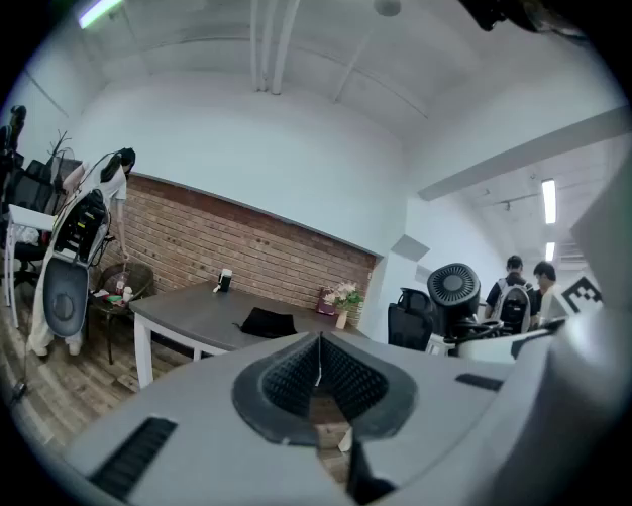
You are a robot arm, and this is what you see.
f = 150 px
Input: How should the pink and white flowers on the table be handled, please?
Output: Hold them gently by the base and keep them upright so the blooms aren't crushed.
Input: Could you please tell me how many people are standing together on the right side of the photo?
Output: Two people
Input: How much farther away does the spot at pixel (310, 264) sit than the bag located at (269, 322)? Reply in plain English.
Output: by 0.646 m
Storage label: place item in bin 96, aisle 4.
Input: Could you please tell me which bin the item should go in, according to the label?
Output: Bin 96
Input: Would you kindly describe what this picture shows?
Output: A wide, fisheye view of a white-ceilinged room with a partly brick wall, a grey table with flowers on it, several people, and a dark gripper in the foreground.
